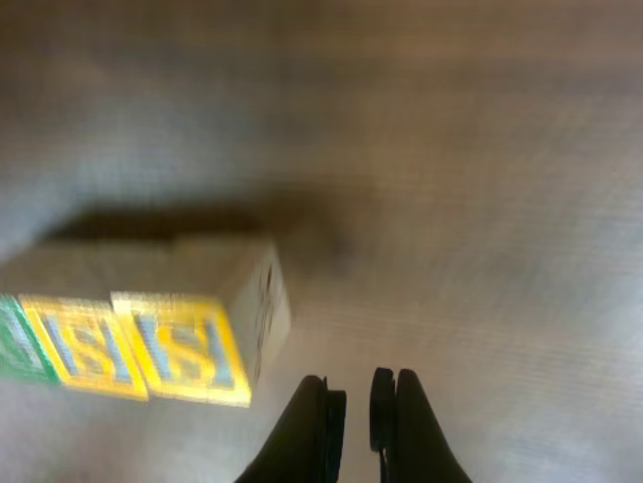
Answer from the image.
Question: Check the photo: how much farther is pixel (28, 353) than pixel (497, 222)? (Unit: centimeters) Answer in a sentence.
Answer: From the camera, pixel (28, 353) is more distant than pixel (497, 222) by 2.4 centimeters.

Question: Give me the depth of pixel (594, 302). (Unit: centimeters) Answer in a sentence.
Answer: From where the picture was taken, pixel (594, 302) is about 10.2 centimeters away.

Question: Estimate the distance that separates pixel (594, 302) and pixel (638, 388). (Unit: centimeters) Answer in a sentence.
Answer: The distance from pixel (594, 302) to pixel (638, 388) is 3.1 centimeters.

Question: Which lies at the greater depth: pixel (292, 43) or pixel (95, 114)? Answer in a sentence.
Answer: Depth comparison of pixel (292, 43) and pixel (95, 114): the farther is pixel (95, 114).

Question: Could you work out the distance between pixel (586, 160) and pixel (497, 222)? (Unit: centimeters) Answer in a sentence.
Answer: The 3D distance between pixel (586, 160) and pixel (497, 222) comes to 2.2 centimeters.

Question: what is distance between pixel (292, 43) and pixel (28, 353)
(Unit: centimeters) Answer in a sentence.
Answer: Between pixel (292, 43) and pixel (28, 353), the distance is 11.0 centimeters.

